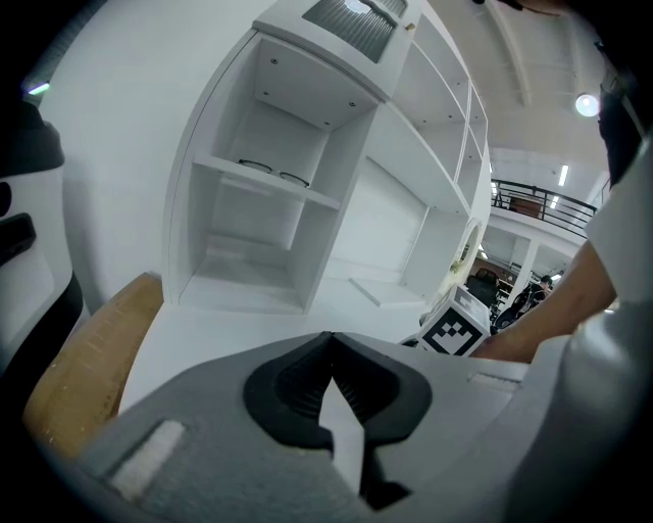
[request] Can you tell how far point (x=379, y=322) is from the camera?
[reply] About 42.5 cm.
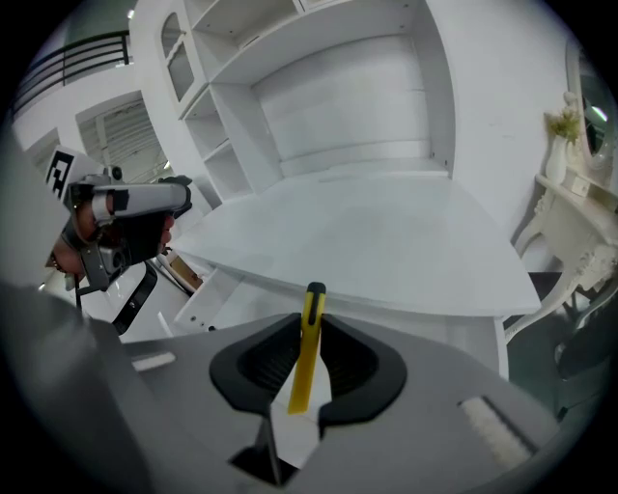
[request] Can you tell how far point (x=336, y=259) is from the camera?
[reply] About 19.6 cm.
